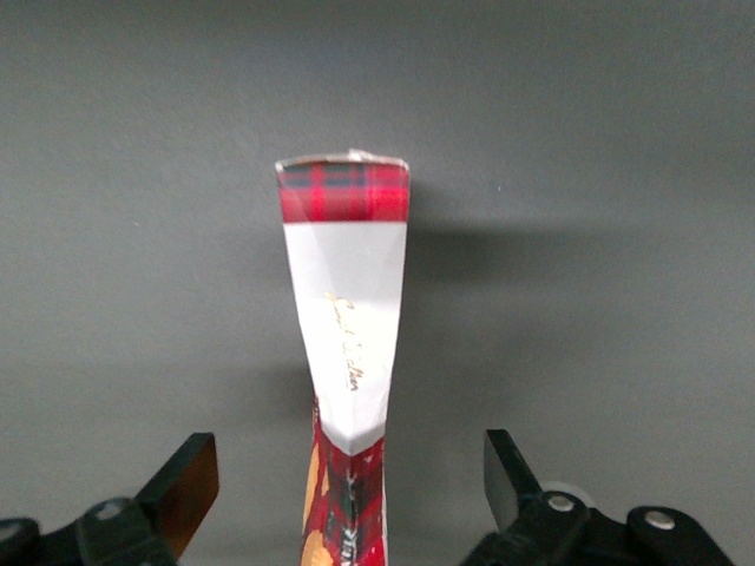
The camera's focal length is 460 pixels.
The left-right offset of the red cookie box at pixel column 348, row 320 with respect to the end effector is 0.2 centimetres right.
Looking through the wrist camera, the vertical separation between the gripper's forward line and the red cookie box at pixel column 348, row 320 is 4.5 centimetres up.
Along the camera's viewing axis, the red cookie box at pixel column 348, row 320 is 14.4 centimetres out.
